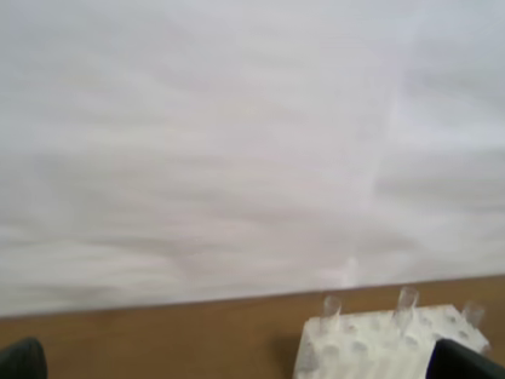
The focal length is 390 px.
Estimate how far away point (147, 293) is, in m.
0.531
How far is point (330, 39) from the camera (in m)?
0.404
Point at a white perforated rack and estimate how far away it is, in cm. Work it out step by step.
Position in the image: (361, 361)
Endpoints: (295, 371), (485, 339)
Size in the image = sqrt((485 - 295)^2 + (371 - 339)^2) = 193 px
Physical size ≈ 19.6 cm
Distance from the camera = focal length * physical size / size in the image = 390 * 19.6 / 193 = 39.6 cm
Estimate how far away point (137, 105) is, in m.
0.402
